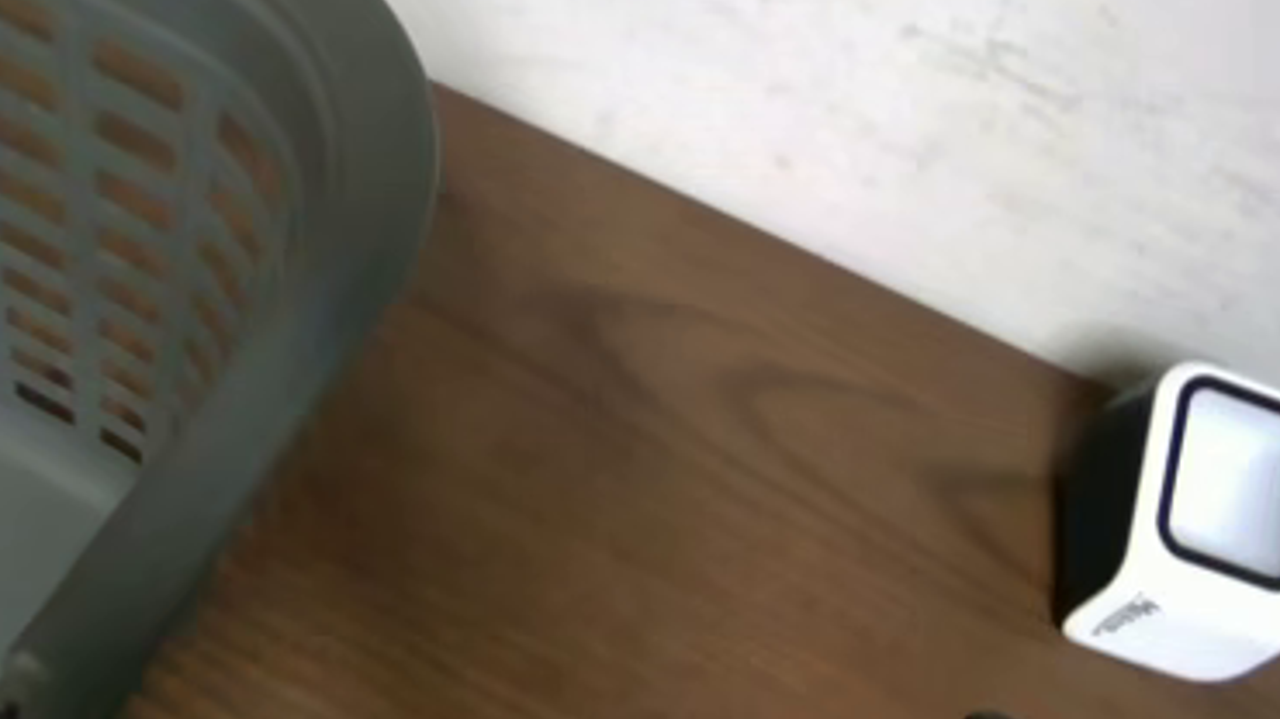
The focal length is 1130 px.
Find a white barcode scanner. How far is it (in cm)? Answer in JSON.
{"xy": [1191, 489], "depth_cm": 48.6}
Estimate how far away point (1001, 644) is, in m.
0.512
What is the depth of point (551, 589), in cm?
47.6
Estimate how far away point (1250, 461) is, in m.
0.492
